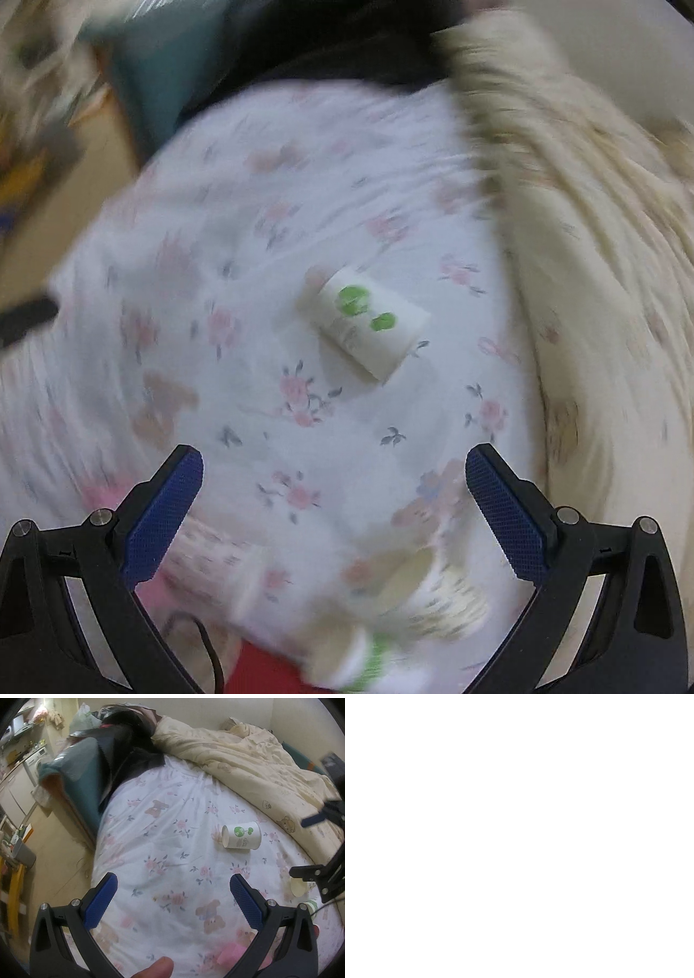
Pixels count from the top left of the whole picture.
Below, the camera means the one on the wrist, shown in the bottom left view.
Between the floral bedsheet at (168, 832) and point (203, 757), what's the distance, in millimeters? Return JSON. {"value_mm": 380}
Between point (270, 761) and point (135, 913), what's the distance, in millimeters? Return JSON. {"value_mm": 899}
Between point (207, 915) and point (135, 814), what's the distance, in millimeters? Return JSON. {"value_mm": 280}
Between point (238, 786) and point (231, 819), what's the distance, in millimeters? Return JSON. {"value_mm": 146}
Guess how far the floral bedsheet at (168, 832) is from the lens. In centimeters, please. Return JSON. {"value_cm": 30.4}
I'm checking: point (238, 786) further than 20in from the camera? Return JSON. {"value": false}
